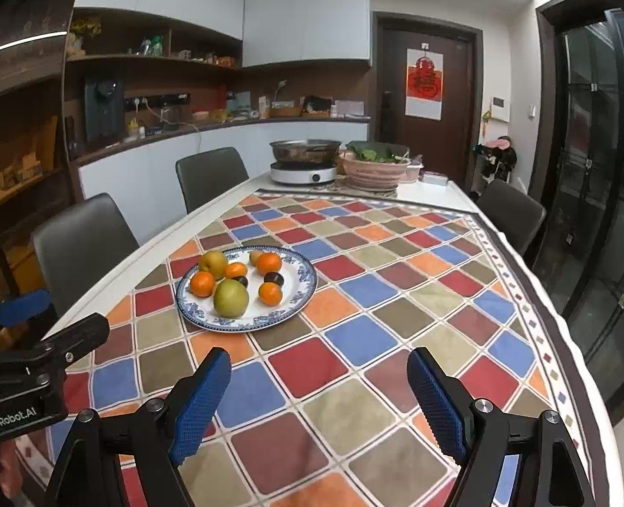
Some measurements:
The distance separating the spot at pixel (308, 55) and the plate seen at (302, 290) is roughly 201.6 centimeters.
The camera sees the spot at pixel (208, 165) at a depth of 101.6 centimeters.
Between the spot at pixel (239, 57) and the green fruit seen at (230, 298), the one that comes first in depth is the green fruit seen at (230, 298).
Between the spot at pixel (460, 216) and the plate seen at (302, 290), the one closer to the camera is the plate seen at (302, 290).
